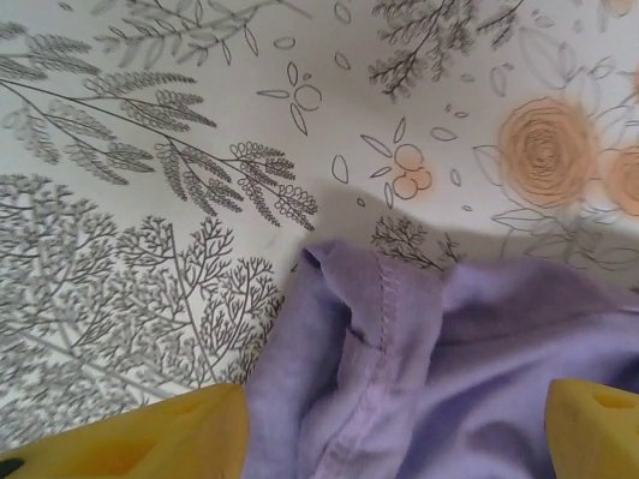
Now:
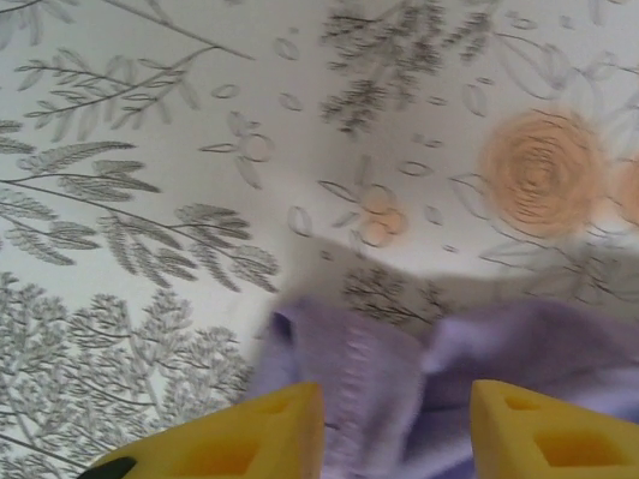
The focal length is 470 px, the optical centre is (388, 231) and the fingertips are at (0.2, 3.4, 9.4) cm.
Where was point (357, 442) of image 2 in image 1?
[395, 361]
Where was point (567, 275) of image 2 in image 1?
[560, 242]
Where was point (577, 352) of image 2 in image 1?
[573, 300]
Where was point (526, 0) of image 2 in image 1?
[547, 1]
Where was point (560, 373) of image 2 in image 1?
[559, 316]
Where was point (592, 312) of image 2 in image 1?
[583, 272]
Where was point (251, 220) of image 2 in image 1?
[297, 162]
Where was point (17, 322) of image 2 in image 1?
[67, 233]
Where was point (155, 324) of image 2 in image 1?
[200, 249]
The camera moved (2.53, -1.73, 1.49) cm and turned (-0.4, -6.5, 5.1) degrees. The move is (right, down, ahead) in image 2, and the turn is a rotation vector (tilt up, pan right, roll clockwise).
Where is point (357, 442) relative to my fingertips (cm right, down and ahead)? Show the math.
In image 1: (395, 361)
Lens distortion: small
Without the rotation = (395, 361) rotated by (0.4, 6.5, -5.1) degrees = (460, 355)
Shift in x = 460 - 357 = 103 px
Pixels from centre = 460 - 388 = 72 px
Depth = (focal length × move right - pixels from centre × move ahead) / shift = (470 × 2.53 - 72 × 1.49) / 103 = (1189.1 - 107.28) / 103 = 1081.82 / 103 = 10.5 cm
Right of the camera = (x - centre x) × depth / focal length = (357 - 388) × 10.5 / 470 = -0.7 cm
Down from the camera = (y - centre y) × depth / focal length = (442 - 231) × 10.5 / 470 = 4.7 cm
From the fingertips = (right, down, depth) - fingertips = (-0.7, 4.7, 10.5) - (0.2, 3.4, 9.4) = (-0.9, 1.3, 1.1) cm
Would closing now pinch that exact spot? maybe
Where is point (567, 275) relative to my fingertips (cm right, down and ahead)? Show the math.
In image 1: (560, 242)
Lens distortion: small
Without the rotation = (560, 242) rotated by (0.4, 6.5, -5.1) degrees = (623, 221)
Shift in x = 623 - 567 = 56 px
Pixels from centre = 623 - 388 = 235 px
Depth = (focal length × move right - pixels from centre × move ahead) / shift = (470 × 2.53 - 235 × 1.49) / 56 = (1189.1 - 350.15) / 56 = 838.95 / 56 = 15.0 cm
Right of the camera = (x - centre x) × depth / focal length = (567 - 388) × 15.0 / 470 = 5.7 cm
Down from the camera = (y - centre y) × depth / focal length = (275 - 231) × 15.0 / 470 = 1.4 cm
From the fingertips = (right, down, depth) - fingertips = (5.7, 1.4, 15.0) - (0.2, 3.4, 9.4) = (5.5, -2.0, 5.6) cm
Would closing now pinch that exact spot? no
